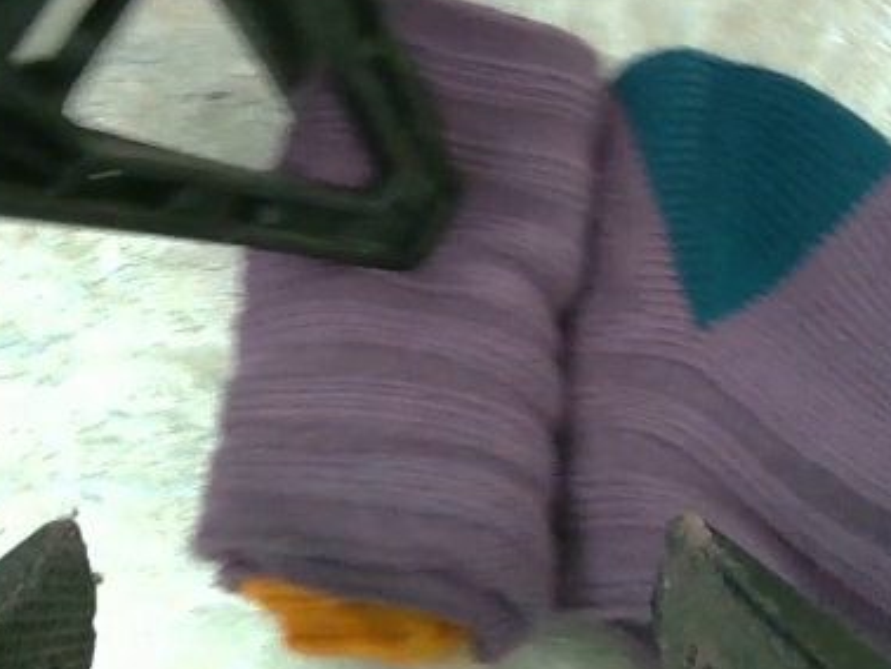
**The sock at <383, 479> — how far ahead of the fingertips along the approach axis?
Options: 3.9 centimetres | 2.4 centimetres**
2.4 centimetres

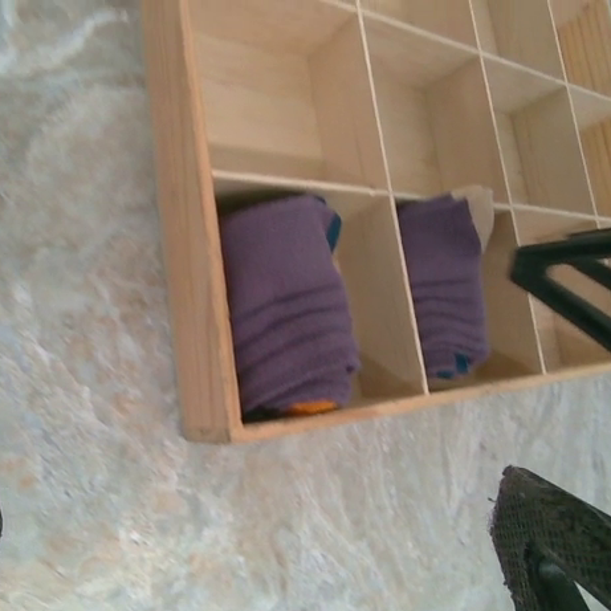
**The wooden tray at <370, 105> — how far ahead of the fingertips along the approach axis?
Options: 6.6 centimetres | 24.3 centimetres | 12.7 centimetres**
24.3 centimetres

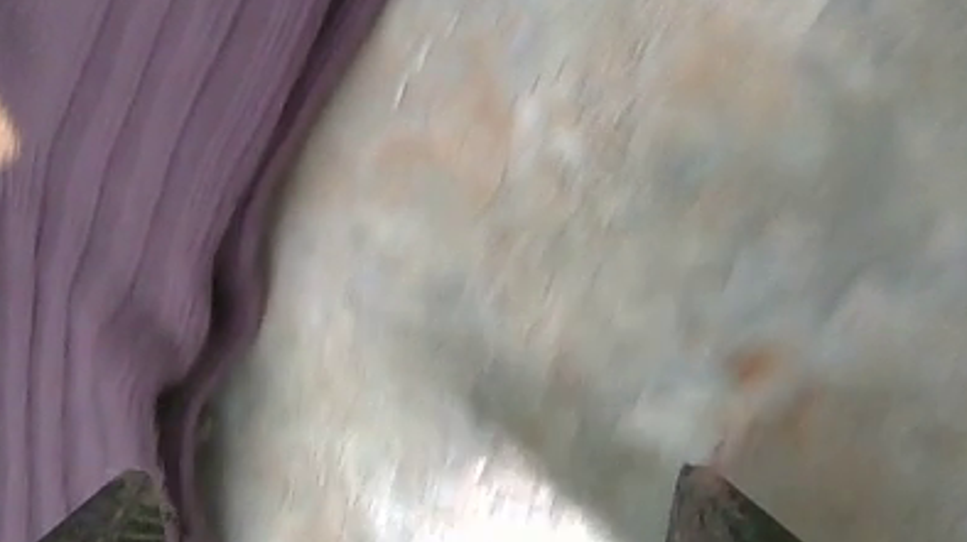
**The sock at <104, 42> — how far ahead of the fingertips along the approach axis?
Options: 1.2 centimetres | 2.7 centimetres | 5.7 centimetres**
5.7 centimetres

